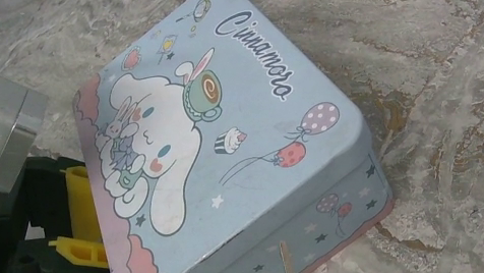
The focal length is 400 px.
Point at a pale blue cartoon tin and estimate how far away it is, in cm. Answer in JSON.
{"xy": [225, 150], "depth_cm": 16.9}
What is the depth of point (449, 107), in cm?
23.1
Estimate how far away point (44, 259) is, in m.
0.169
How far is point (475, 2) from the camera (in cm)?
25.9
